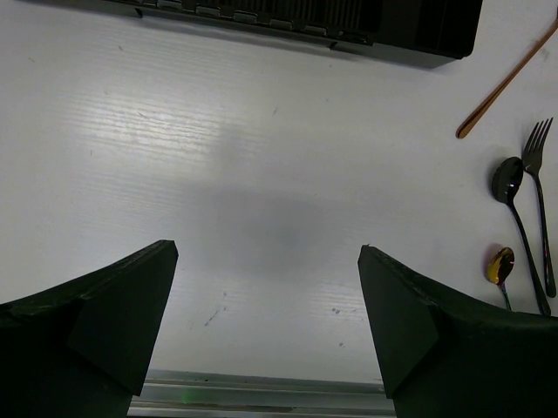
The black spoon at pixel (514, 218) appears at a camera distance of 372mm.
Point (17, 150) sits 287mm from the camera.
Point (330, 52) is at a depth of 310mm.
As far as I can tell, point (249, 163) is 318mm from the camera.
From the lens, point (121, 131) is about 297mm away.
The distance from the camera to point (259, 273) is 340mm.
Looking through the camera, point (48, 380) is about 71mm away.
The estimated distance from point (466, 387) to the black spoon at pixel (514, 218) is 379mm.
